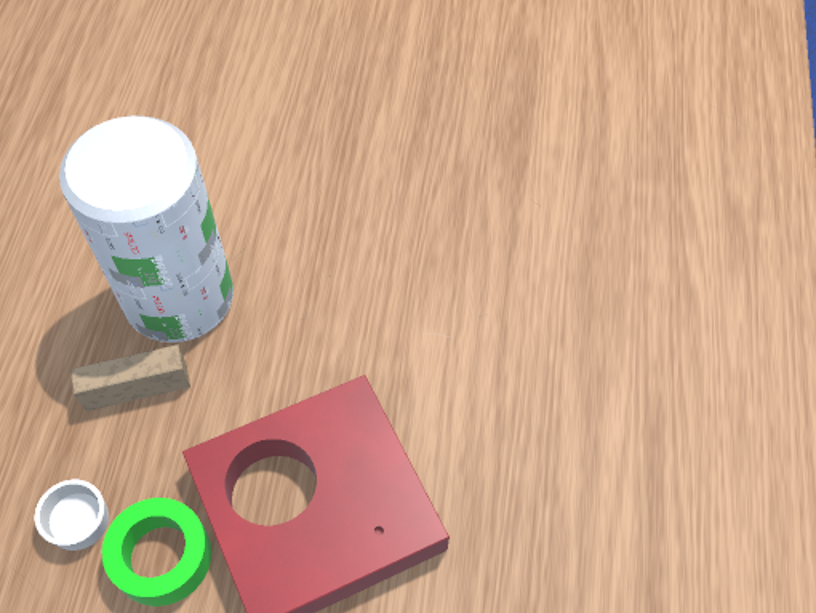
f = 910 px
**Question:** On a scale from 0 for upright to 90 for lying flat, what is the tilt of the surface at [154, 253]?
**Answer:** 0°.

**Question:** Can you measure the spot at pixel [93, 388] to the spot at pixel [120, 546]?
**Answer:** 9.0 cm.

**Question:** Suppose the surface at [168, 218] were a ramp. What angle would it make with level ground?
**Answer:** 89°.

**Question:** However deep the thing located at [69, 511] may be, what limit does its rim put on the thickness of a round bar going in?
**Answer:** 3.0 cm.

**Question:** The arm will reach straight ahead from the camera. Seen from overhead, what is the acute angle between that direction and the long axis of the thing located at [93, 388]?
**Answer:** 73°.

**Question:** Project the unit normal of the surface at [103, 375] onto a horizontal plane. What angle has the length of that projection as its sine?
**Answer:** 1°.

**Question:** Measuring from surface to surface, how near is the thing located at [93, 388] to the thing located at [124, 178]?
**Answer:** 1.3 cm.

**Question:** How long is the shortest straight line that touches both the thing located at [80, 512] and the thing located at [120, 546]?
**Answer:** 0.7 cm.

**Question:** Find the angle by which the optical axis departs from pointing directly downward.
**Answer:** 32°.

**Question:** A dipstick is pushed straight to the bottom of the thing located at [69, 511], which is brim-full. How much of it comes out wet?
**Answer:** 1.1 cm.

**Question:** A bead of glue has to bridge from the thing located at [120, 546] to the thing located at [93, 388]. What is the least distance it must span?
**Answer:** 6.8 cm.

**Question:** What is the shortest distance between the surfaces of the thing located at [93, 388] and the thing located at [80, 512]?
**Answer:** 4.6 cm.

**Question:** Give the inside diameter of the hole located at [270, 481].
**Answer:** 4.7 cm.

